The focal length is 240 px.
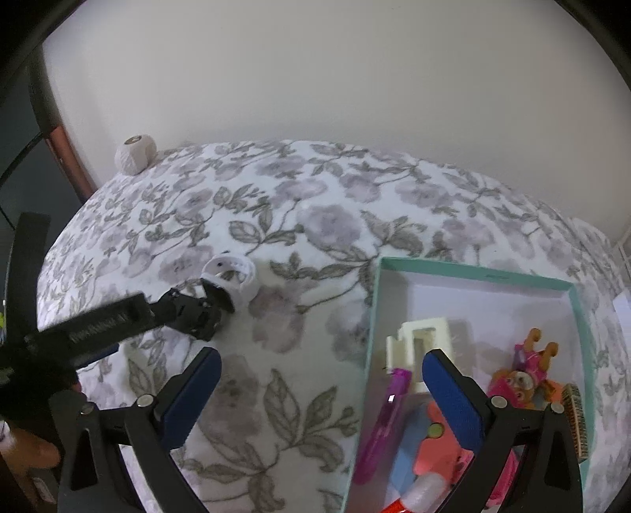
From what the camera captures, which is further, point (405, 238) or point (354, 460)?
point (405, 238)

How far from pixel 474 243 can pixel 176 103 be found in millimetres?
661

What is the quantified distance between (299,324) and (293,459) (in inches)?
4.23

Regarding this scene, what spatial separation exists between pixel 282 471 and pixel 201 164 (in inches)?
18.67

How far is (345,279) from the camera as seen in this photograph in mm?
215

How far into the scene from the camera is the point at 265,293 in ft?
0.703

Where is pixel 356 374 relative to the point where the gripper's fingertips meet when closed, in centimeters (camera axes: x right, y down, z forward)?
(2.6, 3.5, 3.9)

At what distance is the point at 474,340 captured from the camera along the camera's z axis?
6.62 inches

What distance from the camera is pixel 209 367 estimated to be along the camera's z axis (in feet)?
0.301

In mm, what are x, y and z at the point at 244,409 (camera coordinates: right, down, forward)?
(-57, 99, 158)

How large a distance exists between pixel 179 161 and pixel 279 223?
0.356 m

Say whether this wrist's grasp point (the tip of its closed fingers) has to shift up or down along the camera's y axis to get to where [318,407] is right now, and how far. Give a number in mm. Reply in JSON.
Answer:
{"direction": "down", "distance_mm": 56}

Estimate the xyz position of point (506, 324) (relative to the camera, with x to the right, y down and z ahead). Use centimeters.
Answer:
(17.0, 4.2, 17.1)

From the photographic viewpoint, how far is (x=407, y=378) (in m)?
0.128

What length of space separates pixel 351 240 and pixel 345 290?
0.188 feet

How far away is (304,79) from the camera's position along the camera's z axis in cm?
30.4

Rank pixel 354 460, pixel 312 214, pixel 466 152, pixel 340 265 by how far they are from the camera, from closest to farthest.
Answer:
1. pixel 354 460
2. pixel 340 265
3. pixel 312 214
4. pixel 466 152

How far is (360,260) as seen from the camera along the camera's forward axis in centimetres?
22.5

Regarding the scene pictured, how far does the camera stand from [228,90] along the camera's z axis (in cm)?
35.0

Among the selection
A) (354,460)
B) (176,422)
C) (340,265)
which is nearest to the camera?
(176,422)

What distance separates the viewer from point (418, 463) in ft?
0.358

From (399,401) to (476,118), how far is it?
15.40 inches

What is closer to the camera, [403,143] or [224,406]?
[224,406]

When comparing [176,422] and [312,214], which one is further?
[312,214]

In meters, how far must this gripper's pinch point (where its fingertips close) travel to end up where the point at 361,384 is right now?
0.061

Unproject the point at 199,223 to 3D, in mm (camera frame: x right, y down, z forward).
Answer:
(-155, -70, 279)

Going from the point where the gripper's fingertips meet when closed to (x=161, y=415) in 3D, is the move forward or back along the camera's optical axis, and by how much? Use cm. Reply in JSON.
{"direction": "back", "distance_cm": 7.3}
